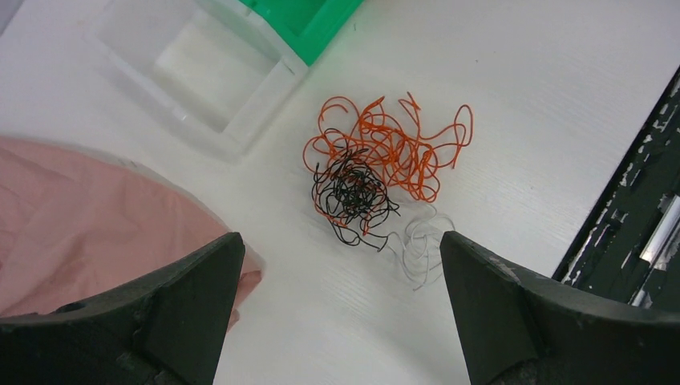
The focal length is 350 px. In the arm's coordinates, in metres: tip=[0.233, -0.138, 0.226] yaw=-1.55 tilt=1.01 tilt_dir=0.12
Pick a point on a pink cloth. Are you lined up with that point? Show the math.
Pink cloth: at (98, 224)
Where the gripper would land if lowered straight down: (375, 236)
Error right in the image ≈ -0.277 m
Error up in the image ≈ 0.014 m
Image right, in the arm's axes = (cos(yaw), sin(yaw)) = (cos(-1.55), sin(-1.55)) = (0.021, -1.000)
Image up, in the arm's axes = (-sin(yaw), cos(yaw)) = (1.000, 0.021)
Move = error right · image right + error up · image up = -0.277 · (0.021, -1.000) + 0.014 · (1.000, 0.021) = (0.008, 0.277) m
Goal = tip + move = (0.233, -0.138) + (0.008, 0.277) = (0.241, 0.139) m
Distance to move = √(0.008² + 0.277²) = 0.277 m
Lined up (within 0.02 m)? 0.277 ≥ 0.02, so no
